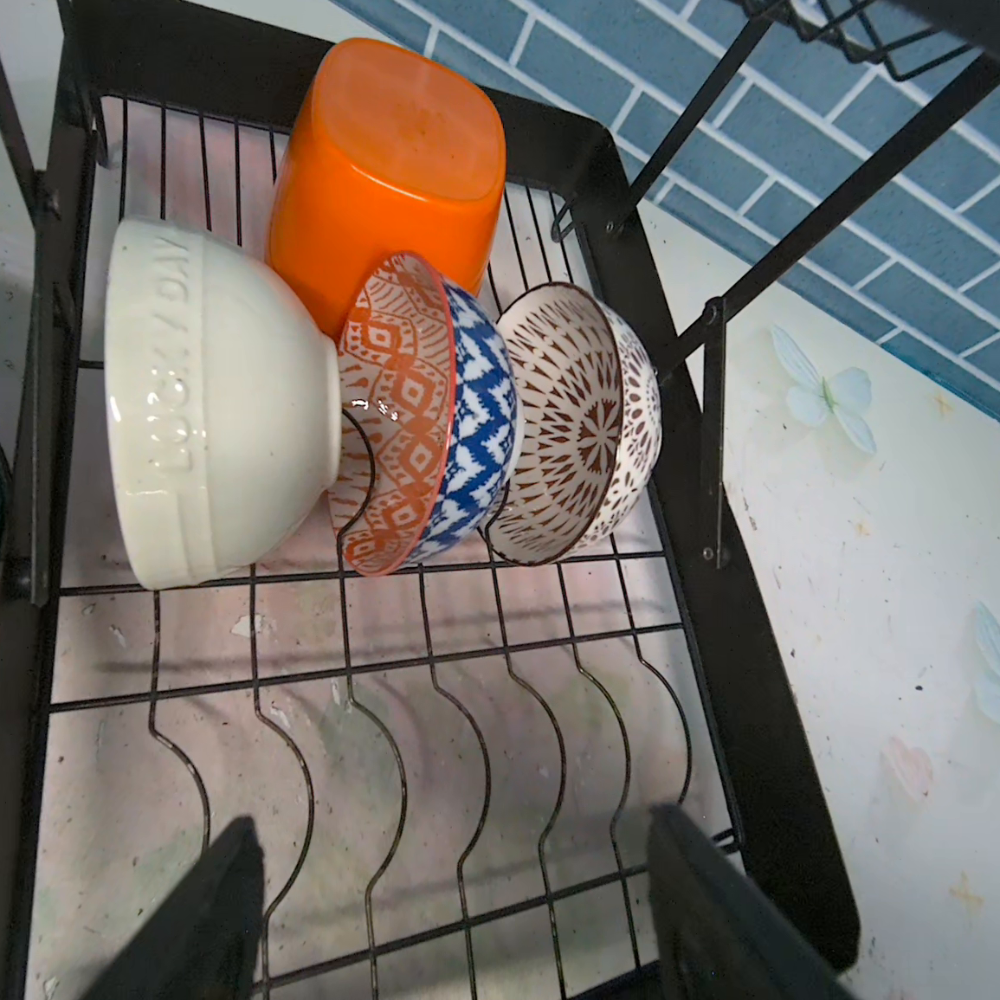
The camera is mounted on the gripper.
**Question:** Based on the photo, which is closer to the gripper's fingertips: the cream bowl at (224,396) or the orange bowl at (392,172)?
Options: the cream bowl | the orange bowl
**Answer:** the cream bowl

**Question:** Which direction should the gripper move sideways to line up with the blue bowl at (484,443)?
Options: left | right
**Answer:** right

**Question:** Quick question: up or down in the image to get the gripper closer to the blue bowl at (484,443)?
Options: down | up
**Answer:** up

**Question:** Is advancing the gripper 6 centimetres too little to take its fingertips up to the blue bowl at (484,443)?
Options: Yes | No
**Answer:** Yes

